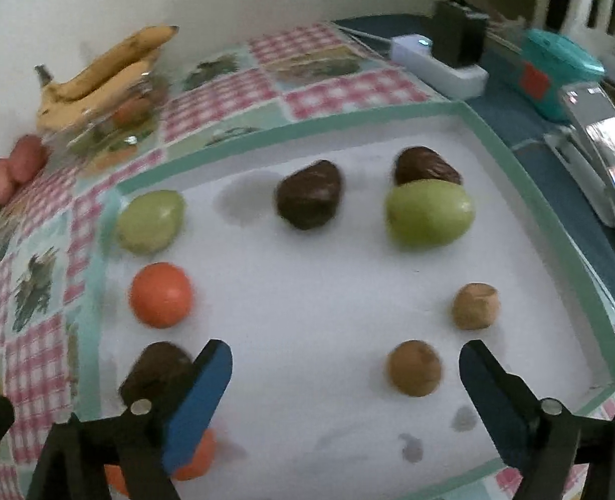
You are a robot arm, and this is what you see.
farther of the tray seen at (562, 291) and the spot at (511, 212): the spot at (511, 212)
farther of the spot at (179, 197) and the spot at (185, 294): the spot at (179, 197)
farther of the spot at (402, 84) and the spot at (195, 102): the spot at (195, 102)
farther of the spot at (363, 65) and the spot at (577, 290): the spot at (363, 65)
